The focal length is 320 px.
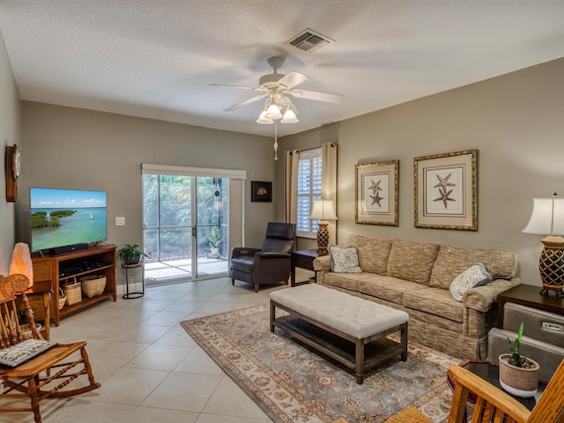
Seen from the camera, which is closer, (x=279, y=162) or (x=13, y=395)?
(x=13, y=395)

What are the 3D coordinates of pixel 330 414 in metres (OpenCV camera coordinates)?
(0.32, 1.35, 2.09)

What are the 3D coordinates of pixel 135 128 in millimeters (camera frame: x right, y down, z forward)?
(-2319, -1313, 5034)

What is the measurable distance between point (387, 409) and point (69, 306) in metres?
3.77

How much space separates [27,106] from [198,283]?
3.53 metres

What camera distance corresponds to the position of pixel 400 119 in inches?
169

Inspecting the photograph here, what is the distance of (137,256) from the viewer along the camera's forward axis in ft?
15.9

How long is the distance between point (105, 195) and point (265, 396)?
3.72 metres

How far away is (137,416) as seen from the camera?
2083mm

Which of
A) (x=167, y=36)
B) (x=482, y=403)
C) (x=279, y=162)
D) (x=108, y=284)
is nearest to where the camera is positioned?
(x=482, y=403)

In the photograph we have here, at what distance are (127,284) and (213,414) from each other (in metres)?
3.23

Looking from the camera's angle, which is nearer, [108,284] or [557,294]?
[557,294]

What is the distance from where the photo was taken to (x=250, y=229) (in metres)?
6.32

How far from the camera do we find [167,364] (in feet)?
9.09

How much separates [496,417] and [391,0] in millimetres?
2385

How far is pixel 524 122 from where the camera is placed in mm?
3157

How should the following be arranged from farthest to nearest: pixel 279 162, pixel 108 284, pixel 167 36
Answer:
pixel 279 162, pixel 108 284, pixel 167 36

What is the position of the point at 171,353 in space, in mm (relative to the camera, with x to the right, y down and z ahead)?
(-1037, 1328, 2967)

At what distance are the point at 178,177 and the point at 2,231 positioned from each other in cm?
294

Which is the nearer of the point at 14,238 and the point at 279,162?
the point at 14,238

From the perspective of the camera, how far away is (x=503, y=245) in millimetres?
3324

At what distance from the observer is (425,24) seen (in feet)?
7.76

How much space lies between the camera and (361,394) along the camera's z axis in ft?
7.56
